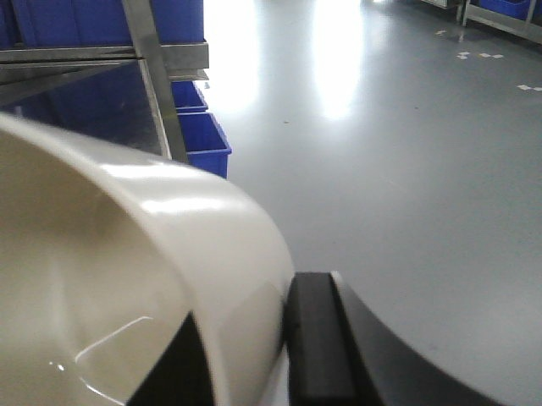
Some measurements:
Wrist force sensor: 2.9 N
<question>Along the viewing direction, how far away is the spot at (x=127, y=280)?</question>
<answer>roughly 16 centimeters</answer>
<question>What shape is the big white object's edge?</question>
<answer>curved and rounded</answer>
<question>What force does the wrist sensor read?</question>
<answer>2.9 N</answer>
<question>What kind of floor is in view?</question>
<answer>a smooth, shiny grey floor</answer>
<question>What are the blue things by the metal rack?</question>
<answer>plastic bins</answer>
